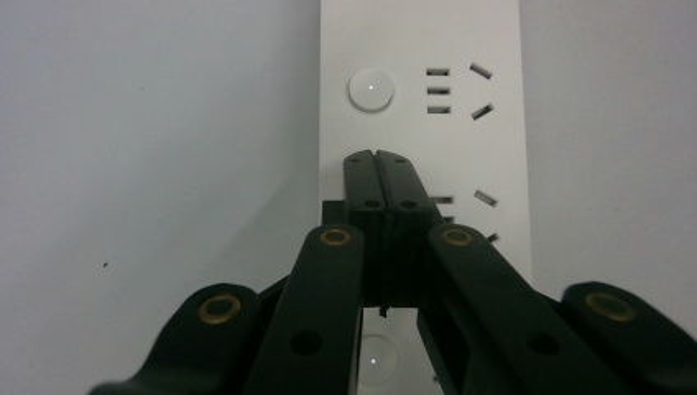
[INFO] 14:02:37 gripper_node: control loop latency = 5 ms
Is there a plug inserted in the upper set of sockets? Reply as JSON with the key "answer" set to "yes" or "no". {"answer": "no"}
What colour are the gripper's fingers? The gripper's fingers are black.
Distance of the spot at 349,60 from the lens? Looks like 11.8 cm.
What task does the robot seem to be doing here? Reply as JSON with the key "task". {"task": "reaching toward a power strip, perhaps to press one of its buttons"}
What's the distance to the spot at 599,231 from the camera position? Roughly 14.4 cm.
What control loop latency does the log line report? The log line reports a control loop latency of 5 ms.
